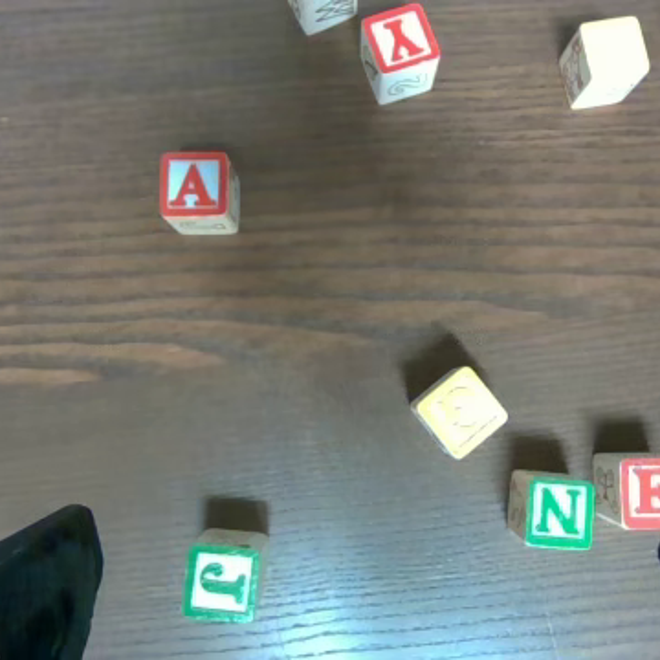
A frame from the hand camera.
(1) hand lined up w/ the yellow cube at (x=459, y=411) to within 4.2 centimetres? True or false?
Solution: False.
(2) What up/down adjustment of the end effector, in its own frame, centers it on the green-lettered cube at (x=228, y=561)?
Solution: Down by 12.4 centimetres.
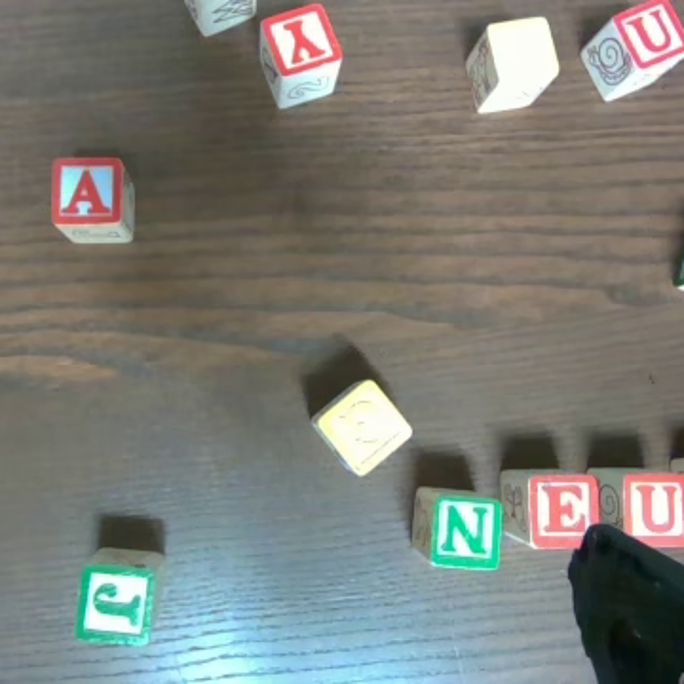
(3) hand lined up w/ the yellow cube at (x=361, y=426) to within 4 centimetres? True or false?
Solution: False.
